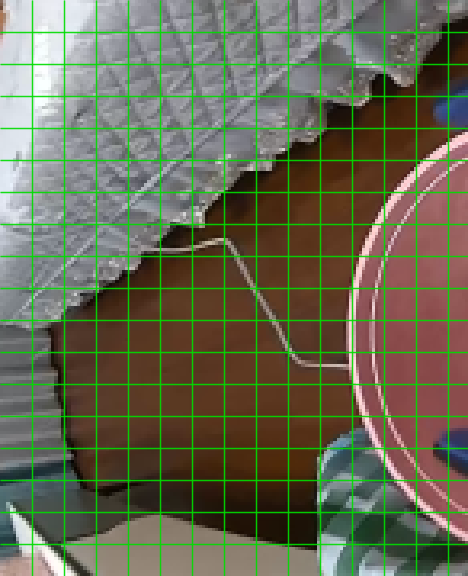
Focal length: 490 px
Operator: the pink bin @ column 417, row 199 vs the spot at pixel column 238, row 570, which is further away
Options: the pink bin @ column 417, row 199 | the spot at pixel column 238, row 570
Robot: the spot at pixel column 238, row 570
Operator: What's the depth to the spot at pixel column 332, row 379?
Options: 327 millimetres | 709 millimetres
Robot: 709 millimetres
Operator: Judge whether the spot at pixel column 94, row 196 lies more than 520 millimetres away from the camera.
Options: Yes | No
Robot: Yes
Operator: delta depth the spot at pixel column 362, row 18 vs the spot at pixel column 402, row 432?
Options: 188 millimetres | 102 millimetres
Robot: 102 millimetres
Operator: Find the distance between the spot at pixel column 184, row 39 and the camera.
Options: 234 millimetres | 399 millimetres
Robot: 399 millimetres
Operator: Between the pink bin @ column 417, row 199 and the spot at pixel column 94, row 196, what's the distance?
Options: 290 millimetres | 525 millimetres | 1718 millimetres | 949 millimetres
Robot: 525 millimetres
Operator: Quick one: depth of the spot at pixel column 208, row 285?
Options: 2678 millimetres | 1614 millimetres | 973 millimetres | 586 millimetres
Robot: 973 millimetres
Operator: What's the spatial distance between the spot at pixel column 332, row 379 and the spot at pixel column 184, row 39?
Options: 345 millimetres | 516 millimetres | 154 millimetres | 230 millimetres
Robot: 516 millimetres
